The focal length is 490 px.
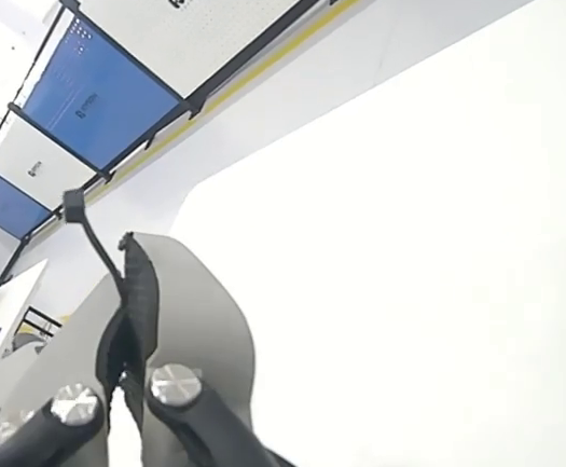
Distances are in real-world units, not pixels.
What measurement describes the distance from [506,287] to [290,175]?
0.961 feet

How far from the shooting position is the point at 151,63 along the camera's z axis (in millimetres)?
2831

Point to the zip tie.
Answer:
[95,237]

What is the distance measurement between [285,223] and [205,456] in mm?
431

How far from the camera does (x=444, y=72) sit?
0.475 metres

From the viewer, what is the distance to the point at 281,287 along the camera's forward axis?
445 millimetres

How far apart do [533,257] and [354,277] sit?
0.119 meters

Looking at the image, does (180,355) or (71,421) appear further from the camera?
(180,355)

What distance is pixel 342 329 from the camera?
14.41 inches

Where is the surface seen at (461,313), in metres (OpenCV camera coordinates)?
(0.099, 0.048, 0.314)

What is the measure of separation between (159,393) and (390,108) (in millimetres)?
454

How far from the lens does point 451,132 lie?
42.0cm

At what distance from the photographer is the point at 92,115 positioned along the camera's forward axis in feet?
10.657

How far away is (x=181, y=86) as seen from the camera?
2944 mm

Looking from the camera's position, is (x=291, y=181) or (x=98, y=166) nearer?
(x=291, y=181)

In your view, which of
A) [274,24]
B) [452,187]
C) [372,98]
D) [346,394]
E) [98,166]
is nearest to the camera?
[346,394]

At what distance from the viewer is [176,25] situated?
2629mm

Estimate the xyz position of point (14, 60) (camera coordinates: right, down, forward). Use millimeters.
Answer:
(-2788, -1811, 4596)
